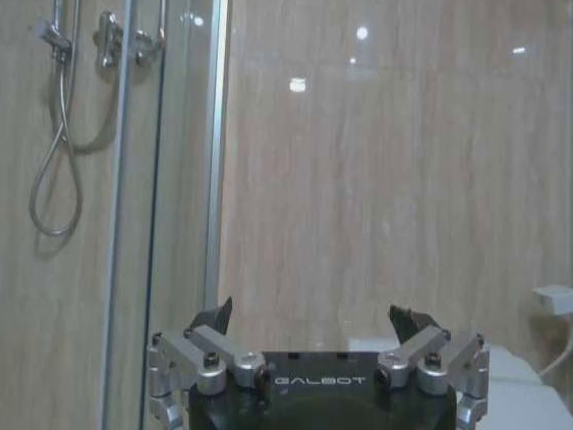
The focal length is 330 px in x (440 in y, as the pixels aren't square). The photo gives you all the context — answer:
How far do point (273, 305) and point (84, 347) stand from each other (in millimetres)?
539

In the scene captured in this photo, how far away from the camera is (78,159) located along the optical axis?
38.94 inches

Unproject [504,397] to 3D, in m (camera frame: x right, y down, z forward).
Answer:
(0.376, 0.237, 0.554)

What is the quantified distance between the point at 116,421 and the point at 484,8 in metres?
1.246

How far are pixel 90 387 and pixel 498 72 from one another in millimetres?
1380

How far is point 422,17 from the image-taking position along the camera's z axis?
1.005 m

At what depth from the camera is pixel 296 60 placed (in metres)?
1.013

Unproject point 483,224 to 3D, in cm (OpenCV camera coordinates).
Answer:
(57.3, 2.1, 93.5)

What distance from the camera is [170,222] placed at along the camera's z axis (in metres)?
0.678

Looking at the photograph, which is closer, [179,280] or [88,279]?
[179,280]

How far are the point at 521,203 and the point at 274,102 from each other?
0.765 metres

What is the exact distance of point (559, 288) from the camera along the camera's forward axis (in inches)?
34.14

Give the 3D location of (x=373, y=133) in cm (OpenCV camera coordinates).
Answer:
(25.8, -18.3, 98.2)

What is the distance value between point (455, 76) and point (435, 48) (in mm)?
91

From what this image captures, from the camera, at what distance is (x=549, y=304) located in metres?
0.837

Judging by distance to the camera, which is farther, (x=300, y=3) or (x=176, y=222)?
(x=300, y=3)

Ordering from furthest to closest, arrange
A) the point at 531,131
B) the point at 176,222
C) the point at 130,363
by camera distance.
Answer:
the point at 531,131
the point at 176,222
the point at 130,363

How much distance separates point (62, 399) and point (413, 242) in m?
1.042

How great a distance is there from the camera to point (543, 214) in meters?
0.922

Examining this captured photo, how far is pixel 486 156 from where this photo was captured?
3.139 feet

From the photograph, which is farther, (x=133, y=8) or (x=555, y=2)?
(x=555, y=2)

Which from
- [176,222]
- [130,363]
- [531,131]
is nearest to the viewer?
[130,363]

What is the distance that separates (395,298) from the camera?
92.3cm
